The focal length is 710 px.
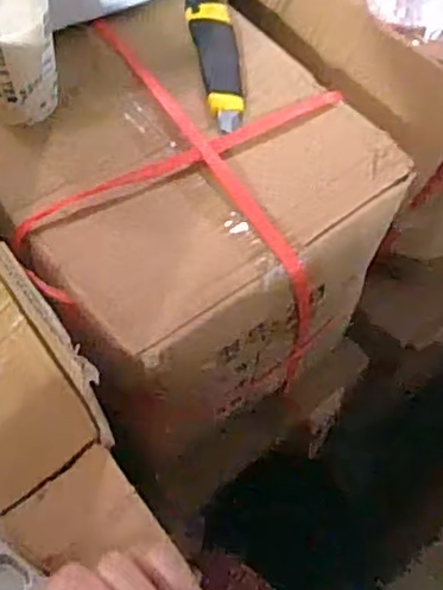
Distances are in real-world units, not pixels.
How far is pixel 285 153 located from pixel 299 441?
36.0 centimetres

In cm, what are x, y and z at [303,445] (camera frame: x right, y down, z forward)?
(9.2, 17.0, 82.5)

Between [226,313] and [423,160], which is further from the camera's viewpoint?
[423,160]

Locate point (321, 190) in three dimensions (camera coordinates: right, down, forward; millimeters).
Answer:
(80, -84, 571)

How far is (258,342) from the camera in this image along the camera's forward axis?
0.574m

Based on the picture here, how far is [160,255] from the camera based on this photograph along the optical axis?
0.532 m

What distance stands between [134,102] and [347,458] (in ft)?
1.911

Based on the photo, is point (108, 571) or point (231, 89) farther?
point (231, 89)

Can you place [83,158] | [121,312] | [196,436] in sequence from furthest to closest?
[196,436]
[83,158]
[121,312]

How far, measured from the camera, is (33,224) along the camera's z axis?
539mm

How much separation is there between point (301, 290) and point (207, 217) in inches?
3.59

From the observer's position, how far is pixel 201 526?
74.5 cm

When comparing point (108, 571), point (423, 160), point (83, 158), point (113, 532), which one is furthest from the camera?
point (423, 160)

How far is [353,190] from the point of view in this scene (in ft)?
1.871

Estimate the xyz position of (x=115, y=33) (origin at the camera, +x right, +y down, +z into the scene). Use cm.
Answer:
(-10.3, -25.5, 67.0)

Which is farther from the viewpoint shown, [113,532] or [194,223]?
[194,223]

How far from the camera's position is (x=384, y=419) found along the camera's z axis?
3.189 feet

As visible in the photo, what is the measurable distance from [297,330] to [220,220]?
0.398ft

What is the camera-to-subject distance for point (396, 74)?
24.92 inches

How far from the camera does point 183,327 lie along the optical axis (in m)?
0.503

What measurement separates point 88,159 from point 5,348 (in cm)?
17.4

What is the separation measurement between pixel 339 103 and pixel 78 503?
0.387m

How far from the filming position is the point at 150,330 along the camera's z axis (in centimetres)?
50.3
